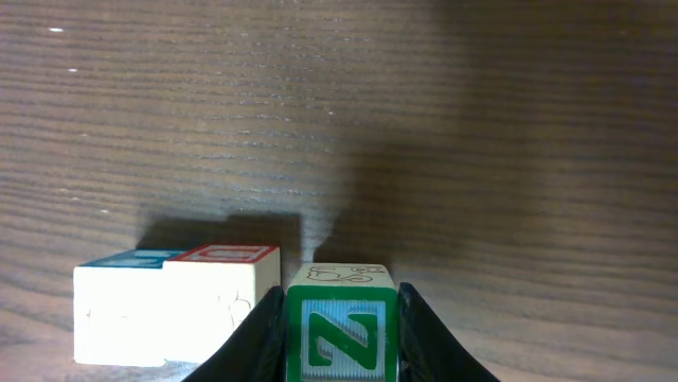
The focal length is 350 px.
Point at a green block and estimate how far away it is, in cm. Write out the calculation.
Pixel: (342, 295)
Edge pixels: (289, 322), (397, 322)
Span in the image = 397 − 289 = 108 px
True span ≈ 2.6 cm
Depth = focal length × true span / span in the image = 350 × 2.6 / 108 = 8.4 cm
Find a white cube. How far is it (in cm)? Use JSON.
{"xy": [219, 277], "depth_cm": 10.2}
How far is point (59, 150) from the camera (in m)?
0.139
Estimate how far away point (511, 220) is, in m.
0.124
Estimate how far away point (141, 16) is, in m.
0.135
